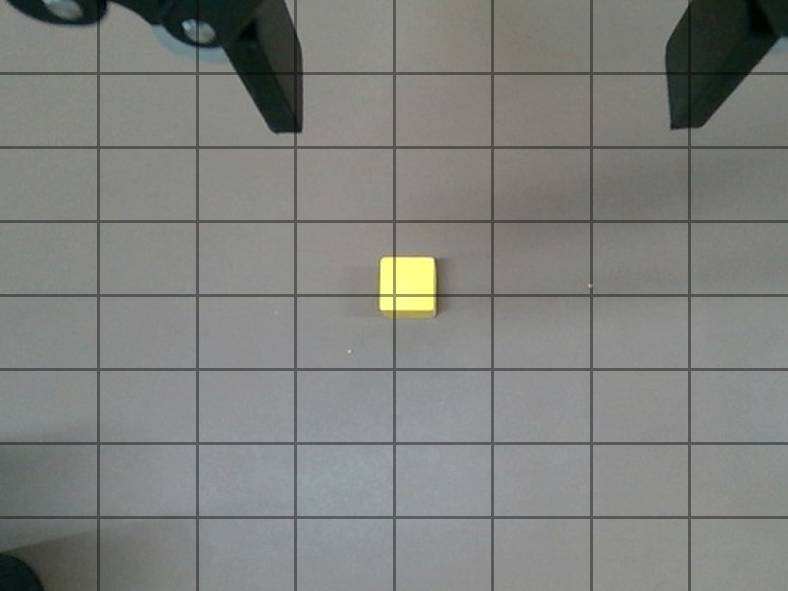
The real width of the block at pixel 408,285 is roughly 5.5 cm.
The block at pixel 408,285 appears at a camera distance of 57.5 cm.
